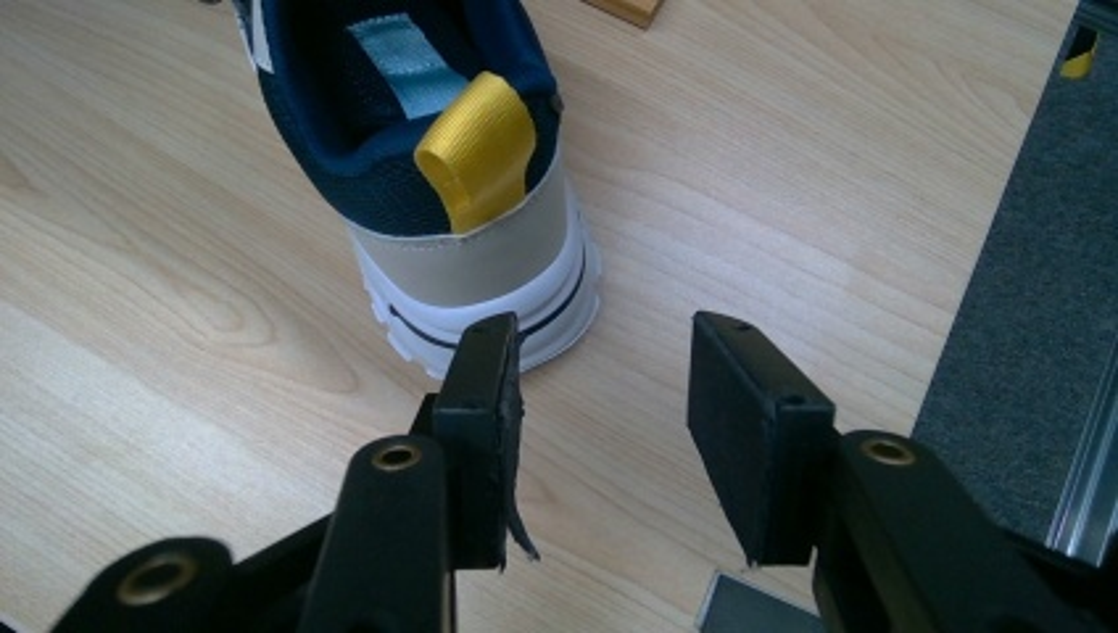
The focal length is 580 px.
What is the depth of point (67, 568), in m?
0.189
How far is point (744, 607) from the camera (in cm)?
19.0
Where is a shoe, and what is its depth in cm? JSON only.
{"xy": [412, 101], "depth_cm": 16.5}
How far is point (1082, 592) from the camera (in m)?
0.061
